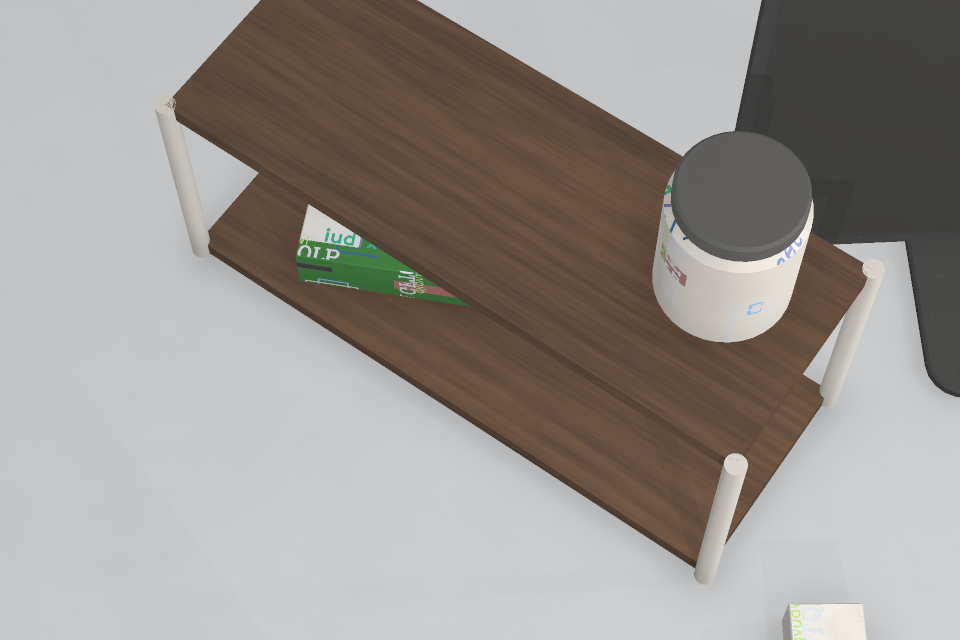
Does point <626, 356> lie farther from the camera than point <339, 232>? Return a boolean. false
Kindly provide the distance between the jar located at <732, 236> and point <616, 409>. The jar located at <732, 236> and point <616, 409> sit about 0.30 m from each other.
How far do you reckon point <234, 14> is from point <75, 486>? The estimated distance from point <75, 486> to point <234, 14> is 0.39 m.
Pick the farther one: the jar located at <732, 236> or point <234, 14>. Of the jar located at <732, 236> and point <234, 14>, the one with the larger depth is point <234, 14>.
